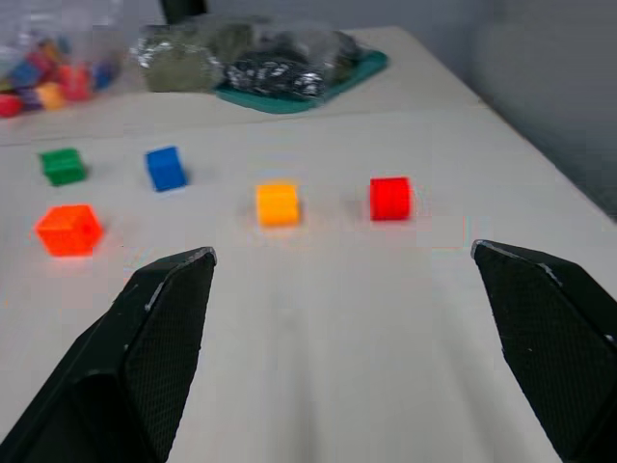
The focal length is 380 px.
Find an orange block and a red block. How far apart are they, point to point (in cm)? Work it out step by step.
Orange block: pixel (69, 231), depth: about 26.5 cm
Red block: pixel (390, 193), depth: about 27.6 cm
Gap in the image plane: about 23.2 cm
Depth gap = 27.6 - 26.5 = 1.1 cm
Straight-line distance = sqrt(gap in the image plane^2 + depth gap^2) = sqrt(23.2^2 + 1.1^2) = 23.2 cm
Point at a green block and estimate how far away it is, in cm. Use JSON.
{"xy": [63, 166], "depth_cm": 35.7}
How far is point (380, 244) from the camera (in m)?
0.270
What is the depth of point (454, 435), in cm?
16.5
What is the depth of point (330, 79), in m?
0.509
